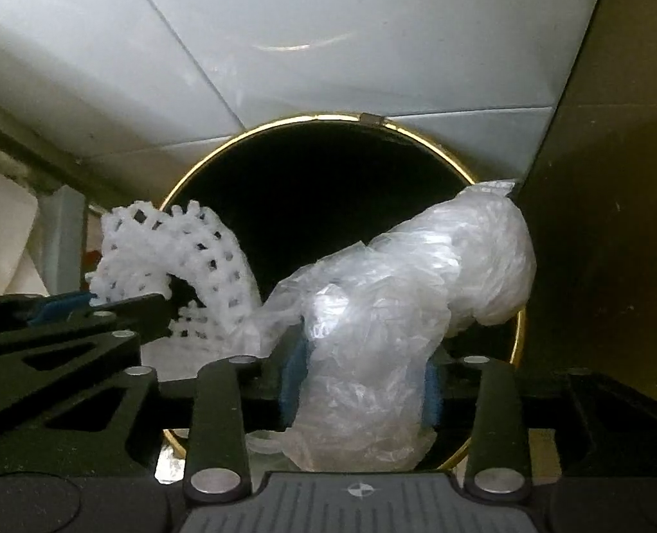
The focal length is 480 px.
The depth of the point at (390, 15) is 22.3 centimetres.
Relative to the camera, the point at (274, 26) sits at a depth of 23.2 centimetres.
The photo places the point at (589, 435) at a depth of 6.4 centimetres.
